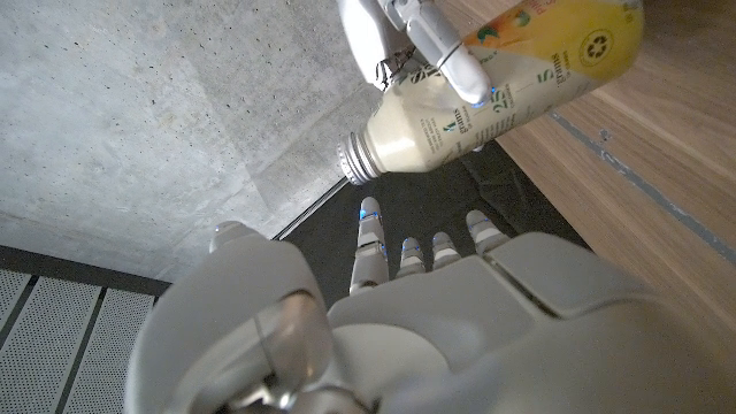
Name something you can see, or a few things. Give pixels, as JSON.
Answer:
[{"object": "cap", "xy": [353, 159]}]

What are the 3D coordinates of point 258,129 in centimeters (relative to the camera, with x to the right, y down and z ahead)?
(-34.8, -25.9, 85.3)

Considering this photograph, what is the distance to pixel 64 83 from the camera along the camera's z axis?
0.639m

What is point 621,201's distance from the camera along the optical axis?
0.321m

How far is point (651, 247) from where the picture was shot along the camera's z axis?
31.7 centimetres

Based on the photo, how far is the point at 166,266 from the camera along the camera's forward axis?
48.04 inches

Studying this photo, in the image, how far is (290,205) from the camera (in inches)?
44.87

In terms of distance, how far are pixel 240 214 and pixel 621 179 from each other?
115.7cm

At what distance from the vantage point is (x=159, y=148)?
0.816 metres

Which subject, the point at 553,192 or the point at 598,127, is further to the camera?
the point at 553,192

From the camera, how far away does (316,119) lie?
87.8 cm

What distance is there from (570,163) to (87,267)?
5.426 feet

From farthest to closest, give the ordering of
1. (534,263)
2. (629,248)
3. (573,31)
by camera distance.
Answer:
1. (629,248)
2. (573,31)
3. (534,263)

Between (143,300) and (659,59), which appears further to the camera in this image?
(143,300)

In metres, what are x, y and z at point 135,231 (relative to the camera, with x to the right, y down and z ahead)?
(-0.909, 0.065, 1.023)

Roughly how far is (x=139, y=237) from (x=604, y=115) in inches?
55.81

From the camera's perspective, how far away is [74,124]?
70.7 centimetres

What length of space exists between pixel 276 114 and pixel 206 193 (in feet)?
1.375
